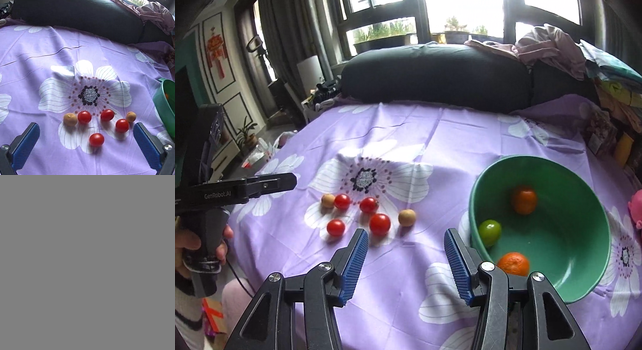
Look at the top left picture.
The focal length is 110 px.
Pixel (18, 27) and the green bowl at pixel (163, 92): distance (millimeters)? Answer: Best guess: 598 mm.
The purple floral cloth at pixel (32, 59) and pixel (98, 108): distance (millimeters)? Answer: Best guess: 213 mm.
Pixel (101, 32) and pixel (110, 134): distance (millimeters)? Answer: Best guess: 503 mm.
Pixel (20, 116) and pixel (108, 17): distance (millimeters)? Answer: Best guess: 575 mm.
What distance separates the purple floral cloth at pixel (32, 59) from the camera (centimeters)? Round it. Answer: Close to 27 cm.
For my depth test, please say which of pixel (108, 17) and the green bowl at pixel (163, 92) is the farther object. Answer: It would be pixel (108, 17).
